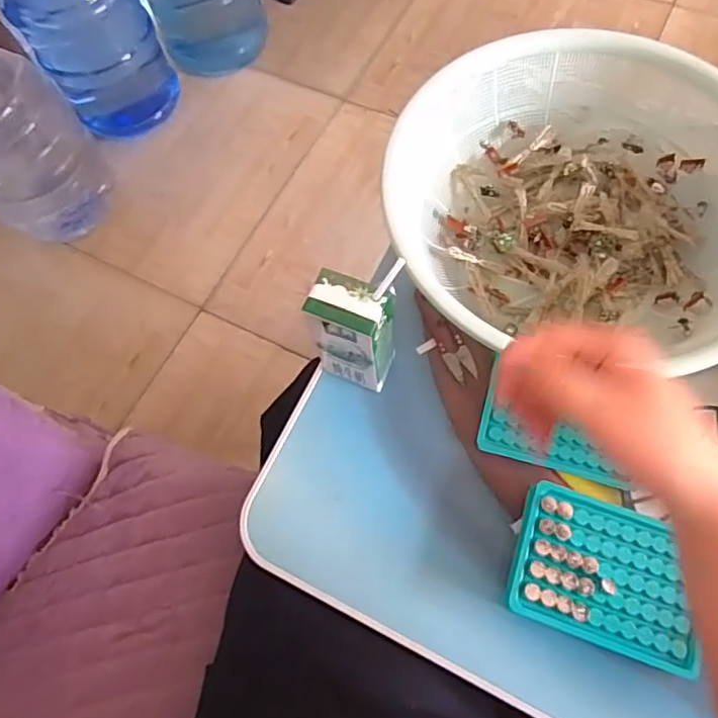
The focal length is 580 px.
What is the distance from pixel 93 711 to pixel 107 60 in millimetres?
1133

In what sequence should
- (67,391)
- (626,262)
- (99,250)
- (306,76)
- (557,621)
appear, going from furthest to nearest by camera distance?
(306,76) → (99,250) → (67,391) → (626,262) → (557,621)

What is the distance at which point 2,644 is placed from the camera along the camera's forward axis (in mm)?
557

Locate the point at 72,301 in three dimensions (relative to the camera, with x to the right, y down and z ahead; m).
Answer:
(-0.569, -0.118, 1.176)

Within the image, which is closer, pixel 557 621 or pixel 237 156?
pixel 557 621

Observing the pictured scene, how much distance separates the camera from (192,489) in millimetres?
585

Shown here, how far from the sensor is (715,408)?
0.494 m

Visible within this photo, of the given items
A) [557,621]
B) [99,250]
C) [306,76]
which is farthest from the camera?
[306,76]

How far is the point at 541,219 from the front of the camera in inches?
20.73

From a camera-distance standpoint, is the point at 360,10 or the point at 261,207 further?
the point at 360,10

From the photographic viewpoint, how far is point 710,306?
0.474 metres

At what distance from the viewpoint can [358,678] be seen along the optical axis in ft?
1.439

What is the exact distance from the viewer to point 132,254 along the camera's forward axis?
119.9 centimetres

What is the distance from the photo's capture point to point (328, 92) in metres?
1.311

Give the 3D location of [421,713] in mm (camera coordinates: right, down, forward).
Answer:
(46, 254, 441)

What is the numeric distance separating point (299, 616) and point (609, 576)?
0.744 feet

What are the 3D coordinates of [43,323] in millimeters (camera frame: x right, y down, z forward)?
(-612, -75, 1157)

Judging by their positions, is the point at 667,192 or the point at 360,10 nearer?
the point at 667,192

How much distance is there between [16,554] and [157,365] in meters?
0.574

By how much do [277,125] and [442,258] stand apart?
0.876 m

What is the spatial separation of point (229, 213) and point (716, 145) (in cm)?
92.9

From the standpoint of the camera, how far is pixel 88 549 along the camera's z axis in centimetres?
56.7

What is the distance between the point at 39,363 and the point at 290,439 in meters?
0.814
